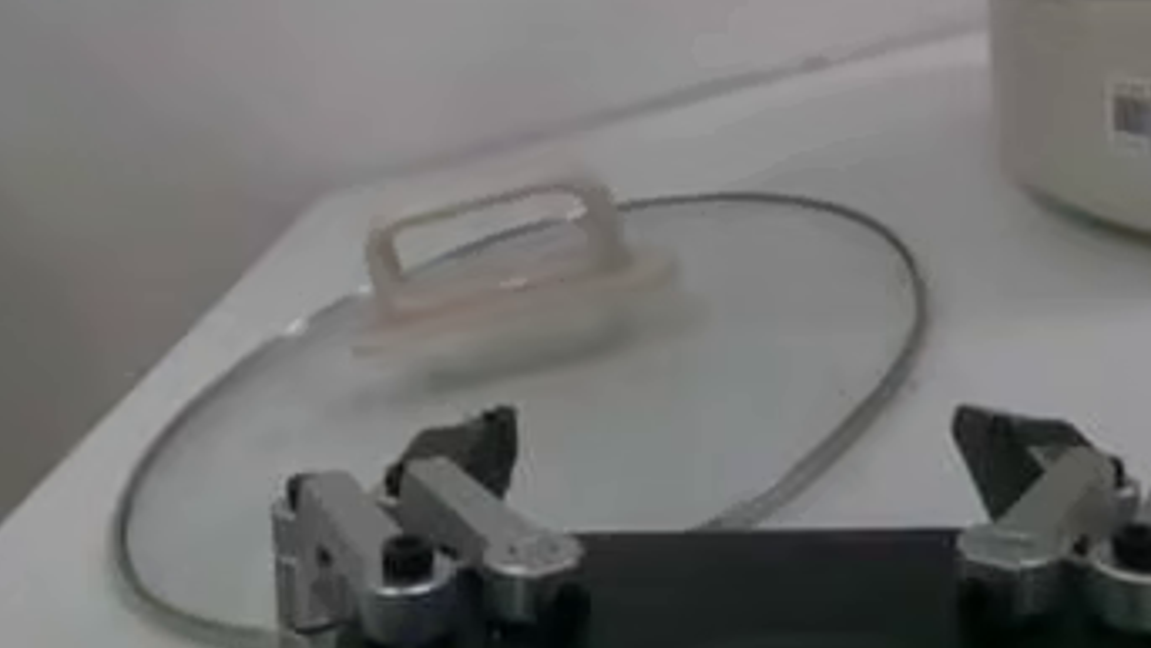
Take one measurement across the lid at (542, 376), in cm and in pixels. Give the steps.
Physical span ≈ 29.1 cm
Endpoints: (143, 464), (919, 293)
Apparent span = sqrt((919 - 143)^2 + (464 - 293)^2) = 795 px
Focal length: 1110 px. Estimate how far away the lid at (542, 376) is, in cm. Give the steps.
Depth = focal length * physical span / apparent span = 1110 * 29.1 / 795 = 40.6 cm
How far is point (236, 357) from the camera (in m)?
0.50
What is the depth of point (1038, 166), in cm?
40.0
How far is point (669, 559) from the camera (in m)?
0.17
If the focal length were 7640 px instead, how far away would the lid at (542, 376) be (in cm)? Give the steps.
Depth = focal length * physical span / apparent span = 7640 * 29.1 / 795 = 279.7 cm
